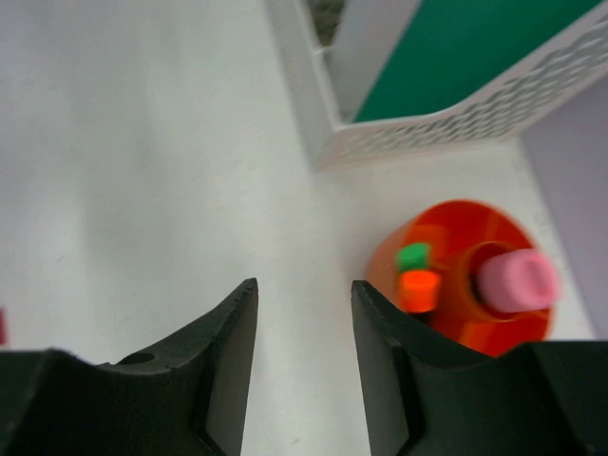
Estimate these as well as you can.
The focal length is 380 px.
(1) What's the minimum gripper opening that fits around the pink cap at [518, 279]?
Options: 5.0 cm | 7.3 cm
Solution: 5.0 cm
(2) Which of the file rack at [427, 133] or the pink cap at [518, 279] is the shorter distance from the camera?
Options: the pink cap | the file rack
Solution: the pink cap
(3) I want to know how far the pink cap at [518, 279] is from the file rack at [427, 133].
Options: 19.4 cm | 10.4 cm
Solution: 19.4 cm
